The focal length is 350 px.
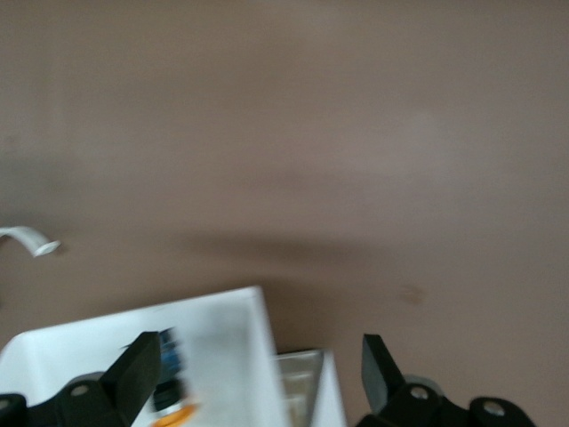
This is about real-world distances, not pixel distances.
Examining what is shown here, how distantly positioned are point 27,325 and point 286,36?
2.126ft

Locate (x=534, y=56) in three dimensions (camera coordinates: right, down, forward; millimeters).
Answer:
(315, -201, 433)

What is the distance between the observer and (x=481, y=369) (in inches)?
18.29

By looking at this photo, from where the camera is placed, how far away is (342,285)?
0.493 m

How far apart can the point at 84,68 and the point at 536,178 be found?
68.7 centimetres

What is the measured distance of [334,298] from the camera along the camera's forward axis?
1.628ft

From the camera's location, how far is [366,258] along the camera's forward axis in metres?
0.485

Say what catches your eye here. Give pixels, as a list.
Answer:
- open drawer (222, 339)

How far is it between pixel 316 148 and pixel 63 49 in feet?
1.475

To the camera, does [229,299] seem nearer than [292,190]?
Yes

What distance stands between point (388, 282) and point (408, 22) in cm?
35.4

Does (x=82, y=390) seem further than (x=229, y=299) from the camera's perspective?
No

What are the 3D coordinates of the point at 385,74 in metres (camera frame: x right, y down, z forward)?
(0.135, -0.192, 0.468)

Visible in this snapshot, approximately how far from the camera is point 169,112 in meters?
0.529

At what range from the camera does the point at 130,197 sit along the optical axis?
548mm

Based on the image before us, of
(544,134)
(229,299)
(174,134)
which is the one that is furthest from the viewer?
(174,134)

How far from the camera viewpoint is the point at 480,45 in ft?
1.455

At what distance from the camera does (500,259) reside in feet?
1.486
